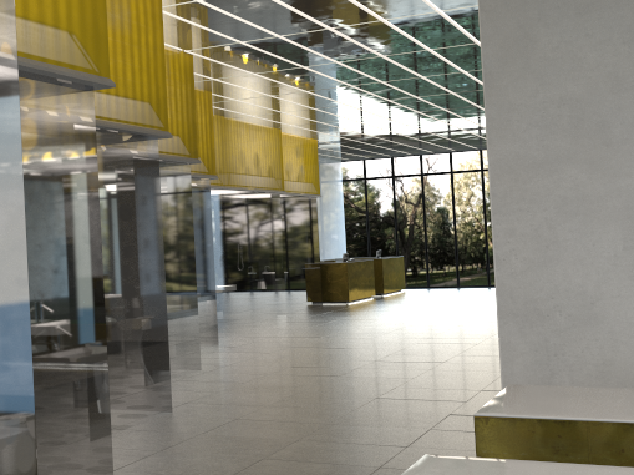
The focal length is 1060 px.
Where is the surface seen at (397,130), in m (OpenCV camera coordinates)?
(2.52, -3.61, 38.37)

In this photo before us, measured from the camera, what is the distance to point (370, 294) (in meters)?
43.2

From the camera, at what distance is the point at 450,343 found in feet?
81.2

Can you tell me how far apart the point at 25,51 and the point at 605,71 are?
4.98m

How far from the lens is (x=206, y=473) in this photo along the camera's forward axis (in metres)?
11.1

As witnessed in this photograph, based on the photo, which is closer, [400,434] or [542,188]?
[542,188]

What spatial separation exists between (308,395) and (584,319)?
22.7ft

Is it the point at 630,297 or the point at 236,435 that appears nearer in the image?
the point at 630,297

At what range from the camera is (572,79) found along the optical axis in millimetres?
10397

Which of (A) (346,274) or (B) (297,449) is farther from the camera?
(A) (346,274)

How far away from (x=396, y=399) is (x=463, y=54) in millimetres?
9252

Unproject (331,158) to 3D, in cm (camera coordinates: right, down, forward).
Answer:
(54, -348, 4966)

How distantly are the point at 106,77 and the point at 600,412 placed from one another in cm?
501

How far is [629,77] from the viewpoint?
33.7ft

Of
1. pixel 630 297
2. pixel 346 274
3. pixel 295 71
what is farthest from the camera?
pixel 346 274

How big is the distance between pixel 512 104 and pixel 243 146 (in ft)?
71.2

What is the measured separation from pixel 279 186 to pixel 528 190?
24.5 meters

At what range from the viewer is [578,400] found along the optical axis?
8134mm

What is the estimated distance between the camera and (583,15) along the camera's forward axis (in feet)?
34.0

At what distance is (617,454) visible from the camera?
289 inches

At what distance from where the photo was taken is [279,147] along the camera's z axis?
35.0m

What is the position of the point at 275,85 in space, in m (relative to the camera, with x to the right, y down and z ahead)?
(-0.93, -3.47, 25.23)

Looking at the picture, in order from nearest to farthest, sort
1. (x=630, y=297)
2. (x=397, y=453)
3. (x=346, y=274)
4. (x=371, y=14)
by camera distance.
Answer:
(x=630, y=297), (x=397, y=453), (x=371, y=14), (x=346, y=274)
